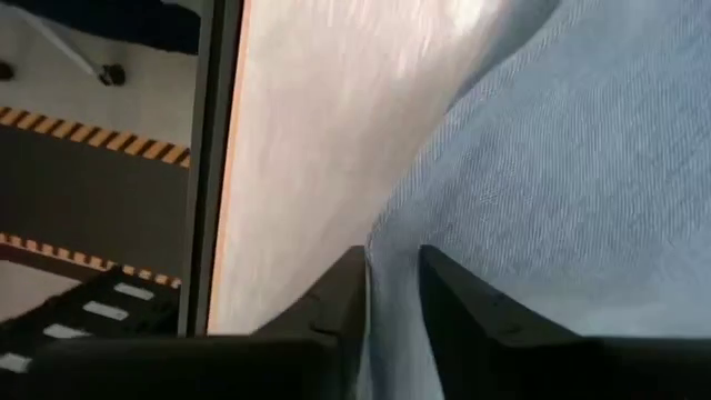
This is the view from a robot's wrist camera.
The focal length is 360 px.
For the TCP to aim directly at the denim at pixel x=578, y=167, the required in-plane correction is 69 millimeters right and 22 millimeters up.
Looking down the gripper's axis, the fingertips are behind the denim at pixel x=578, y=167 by 29 millimeters.
